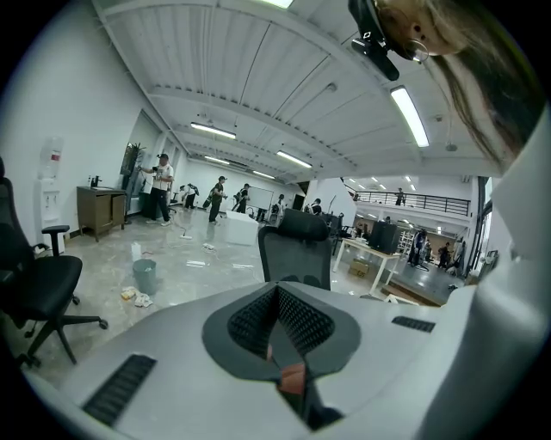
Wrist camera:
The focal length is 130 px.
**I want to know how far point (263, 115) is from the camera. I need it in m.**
2.35m

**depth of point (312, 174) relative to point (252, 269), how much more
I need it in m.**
2.87m

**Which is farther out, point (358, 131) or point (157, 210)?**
point (157, 210)

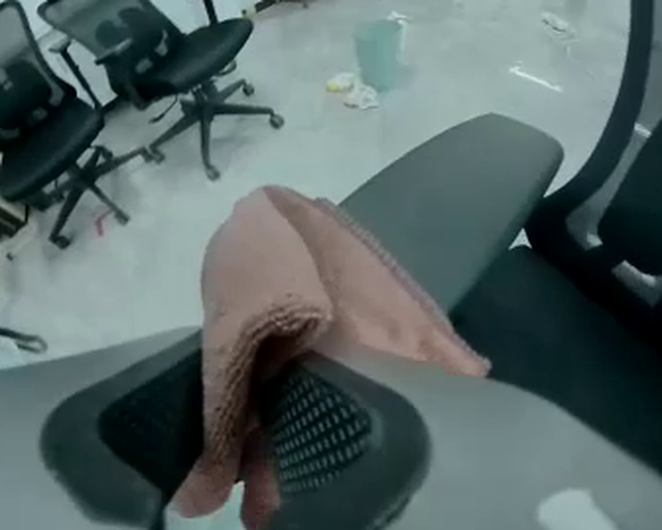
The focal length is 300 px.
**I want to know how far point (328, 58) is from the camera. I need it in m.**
1.53m

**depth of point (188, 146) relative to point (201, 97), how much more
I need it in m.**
0.17m

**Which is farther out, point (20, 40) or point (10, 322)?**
point (10, 322)

